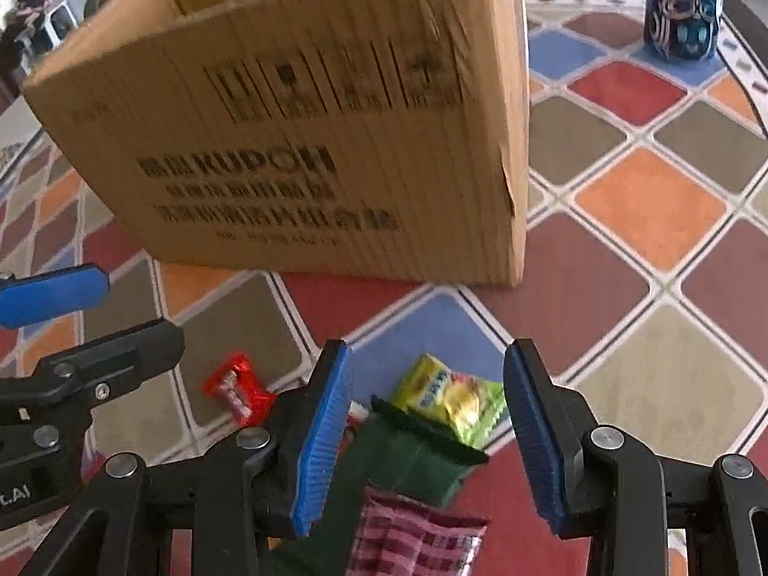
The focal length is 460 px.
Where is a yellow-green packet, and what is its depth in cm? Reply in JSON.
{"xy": [451, 395], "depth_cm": 16.7}
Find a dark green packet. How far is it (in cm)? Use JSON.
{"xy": [414, 459], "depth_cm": 15.4}
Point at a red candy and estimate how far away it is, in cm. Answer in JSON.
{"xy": [236, 384], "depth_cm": 18.1}
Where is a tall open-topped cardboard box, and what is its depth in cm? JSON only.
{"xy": [311, 118], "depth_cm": 14.0}
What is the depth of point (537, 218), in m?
0.233
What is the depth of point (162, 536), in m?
0.056
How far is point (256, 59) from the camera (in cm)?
12.3
